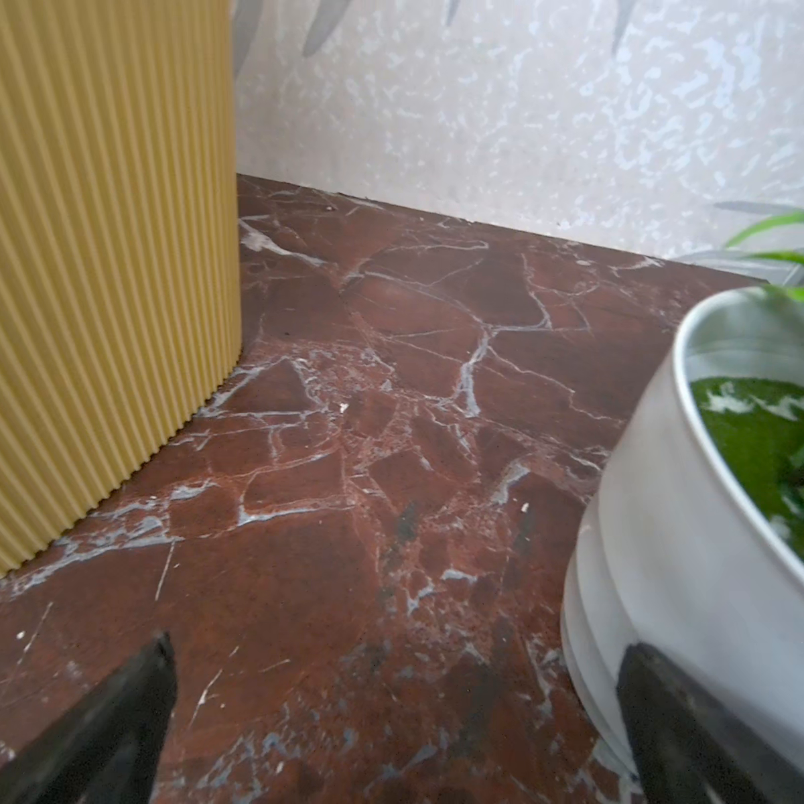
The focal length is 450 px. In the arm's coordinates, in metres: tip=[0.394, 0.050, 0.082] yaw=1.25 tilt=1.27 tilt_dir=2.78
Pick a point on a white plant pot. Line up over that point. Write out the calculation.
White plant pot: at (686, 576)
Going straight down, the gripper lands at: (356, 746)
Error right in the picture ≈ 0.061 m
Error up in the picture ≈ 0.011 m
Picture right, in the arm's axes = (cos(yaw), sin(yaw)) = (cos(1.25), sin(1.25)) = (0.315, 0.949)
Picture up, in the arm's axes = (-sin(yaw), cos(yaw)) = (-0.949, 0.315)
Move = error right * picture right + error up * picture up = 0.061 * (0.315, 0.949) + 0.011 * (-0.949, 0.315) = (0.009, 0.061) m
New position = tip + move = (0.394, 0.050) + (0.009, 0.061) = (0.403, 0.111) m
Length of the move = sqrt(0.009^2 + 0.061^2) = 0.062 m
Lined up already (within 0.02 m)? 0.062 >= 0.02, so no
